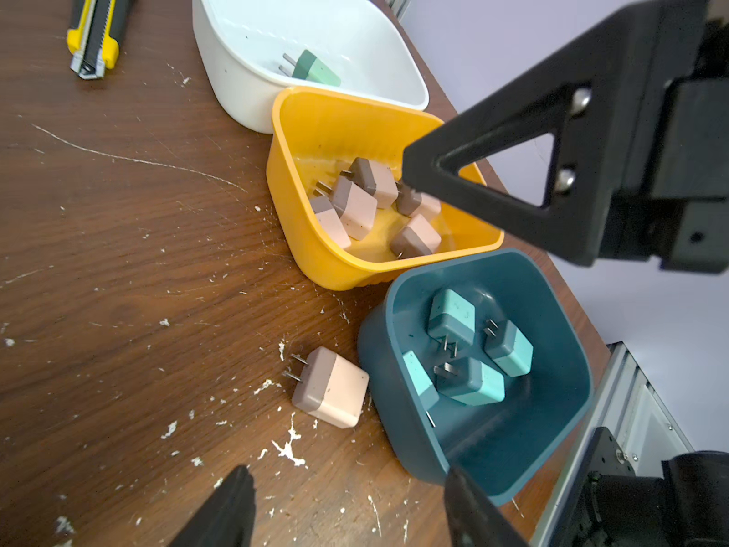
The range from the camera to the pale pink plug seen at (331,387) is 20.9 cm.
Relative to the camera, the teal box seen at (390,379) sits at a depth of 21.1 cm.
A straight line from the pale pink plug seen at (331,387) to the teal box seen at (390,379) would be 4.2 cm long.
